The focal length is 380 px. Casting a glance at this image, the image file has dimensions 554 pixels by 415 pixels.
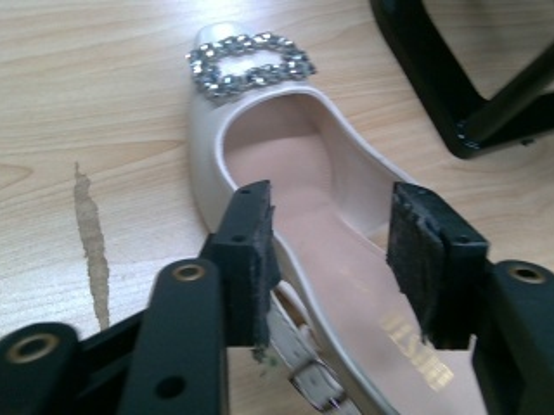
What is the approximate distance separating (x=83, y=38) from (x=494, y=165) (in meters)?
0.265

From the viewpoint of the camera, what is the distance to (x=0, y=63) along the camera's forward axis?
19.9cm

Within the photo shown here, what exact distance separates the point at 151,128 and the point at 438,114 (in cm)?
17.8

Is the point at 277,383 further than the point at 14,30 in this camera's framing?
No

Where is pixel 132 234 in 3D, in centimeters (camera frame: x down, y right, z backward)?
(1.3, -6.8, -17.9)

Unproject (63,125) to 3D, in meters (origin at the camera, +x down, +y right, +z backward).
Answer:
(-0.041, -0.107, -0.193)

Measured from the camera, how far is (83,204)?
180mm

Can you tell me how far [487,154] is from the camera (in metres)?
0.248

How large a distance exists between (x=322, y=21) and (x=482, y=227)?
6.91 inches

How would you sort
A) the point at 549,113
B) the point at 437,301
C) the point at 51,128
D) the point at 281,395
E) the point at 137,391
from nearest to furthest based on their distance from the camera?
1. the point at 137,391
2. the point at 437,301
3. the point at 281,395
4. the point at 51,128
5. the point at 549,113

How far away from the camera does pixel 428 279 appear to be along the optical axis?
0.082m

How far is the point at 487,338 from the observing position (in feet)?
0.235

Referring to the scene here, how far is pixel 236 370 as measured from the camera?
0.166 meters

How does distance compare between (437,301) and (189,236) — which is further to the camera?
(189,236)

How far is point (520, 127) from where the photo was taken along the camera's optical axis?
248 mm

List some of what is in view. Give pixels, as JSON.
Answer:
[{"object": "shoe", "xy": [274, 156]}]

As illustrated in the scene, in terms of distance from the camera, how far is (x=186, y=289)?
0.069 meters
